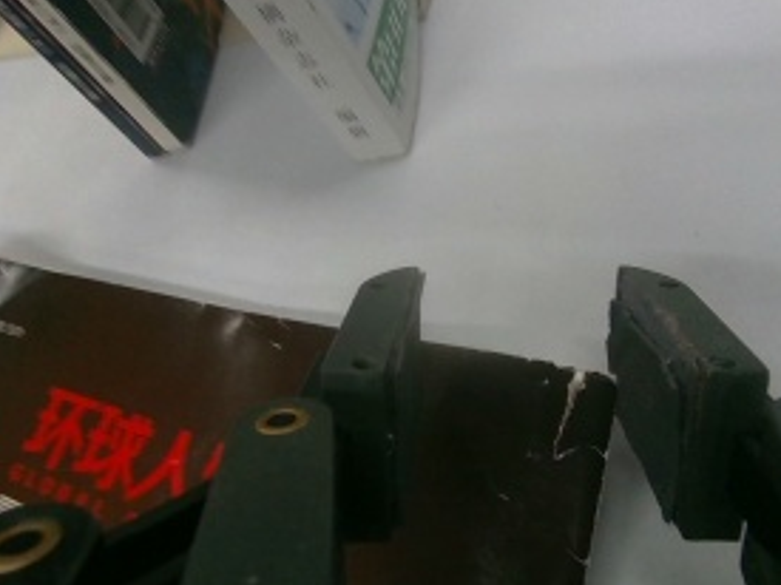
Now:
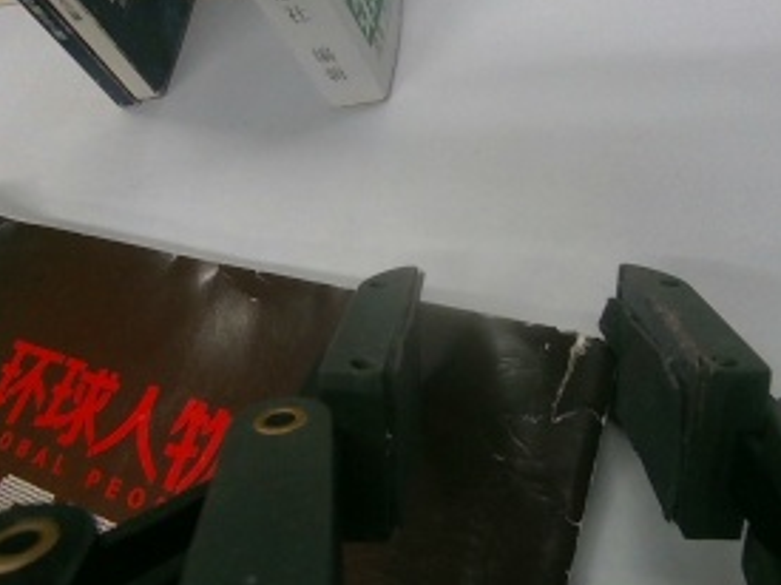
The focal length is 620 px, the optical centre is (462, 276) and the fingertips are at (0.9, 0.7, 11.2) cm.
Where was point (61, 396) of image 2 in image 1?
[97, 441]
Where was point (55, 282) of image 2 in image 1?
[88, 333]
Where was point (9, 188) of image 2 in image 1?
[44, 240]
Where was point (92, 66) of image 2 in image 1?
[122, 122]
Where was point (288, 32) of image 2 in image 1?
[312, 98]
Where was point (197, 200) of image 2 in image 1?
[224, 250]
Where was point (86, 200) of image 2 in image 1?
[117, 250]
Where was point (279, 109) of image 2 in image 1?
[303, 161]
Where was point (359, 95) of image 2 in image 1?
[381, 149]
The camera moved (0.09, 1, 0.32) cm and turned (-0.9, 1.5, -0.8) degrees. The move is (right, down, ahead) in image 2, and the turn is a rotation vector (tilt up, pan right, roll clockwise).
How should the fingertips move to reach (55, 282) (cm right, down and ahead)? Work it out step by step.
Same point in image 1: (88, 333)
Lens distortion: small
Without the rotation = (88, 333) rotated by (0.9, -1.5, 0.8) degrees = (65, 319)
Shift in y = 319 - 282 = 37 px
Pixels from centre = 319 - 276 = 43 px
Depth = (focal length * move down - pixels from centre * move ahead) / shift = (620 * 1 - 43 * 0.32) / 37 = (620 - 13.76) / 37 = 606.24 / 37 = 16.4 cm
Right of the camera = (x - centre x) * depth / focal length = (55 - 462) * 16.4 / 620 = -10.8 cm
Down from the camera = (y - centre y) * depth / focal length = (282 - 276) * 16.4 / 620 = 0.2 cm
Offset = (right, down, depth) - fingertips = (-10.8, 0.2, 16.4) - (0.9, 0.7, 11.2) = (-11.7, -0.5, 5.2) cm
Would closing now pinch that exact spot? no
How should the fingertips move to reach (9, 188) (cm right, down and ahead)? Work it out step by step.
Same point in image 1: (44, 240)
Lens distortion: small
Without the rotation = (44, 240) rotated by (0.9, -1.5, 0.8) degrees = (20, 223)
Shift in y = 223 - 188 = 35 px
Pixels from centre = 223 - 276 = -53 px
Depth = (focal length * move down - pixels from centre * move ahead) / shift = (620 * 1 - (-53) * 0.32) / 35 = (620 - (-16.96)) / 35 = 636.96 / 35 = 18.2 cm
Right of the camera = (x - centre x) * depth / focal length = (9 - 462) * 18.2 / 620 = -13.3 cm
Down from the camera = (y - centre y) * depth / focal length = (188 - 276) * 18.2 / 620 = -2.6 cm
Offset = (right, down, depth) - fingertips = (-13.3, -2.6, 18.2) - (0.9, 0.7, 11.2) = (-14.2, -3.3, 7.0) cm
Would closing now pinch that exact spot? no
